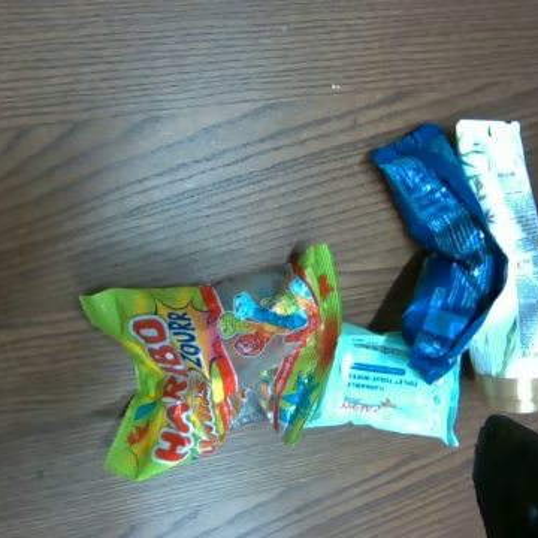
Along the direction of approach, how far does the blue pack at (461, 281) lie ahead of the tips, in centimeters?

22.0 centimeters

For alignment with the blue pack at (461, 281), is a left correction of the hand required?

no

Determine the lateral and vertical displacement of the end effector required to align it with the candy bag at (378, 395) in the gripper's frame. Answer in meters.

right: 0.117 meters, then down: 0.154 meters

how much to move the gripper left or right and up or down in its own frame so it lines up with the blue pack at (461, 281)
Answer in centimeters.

right: 16.9 centimeters, then down: 7.8 centimeters

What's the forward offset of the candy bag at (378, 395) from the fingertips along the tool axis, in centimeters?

19.5 centimeters

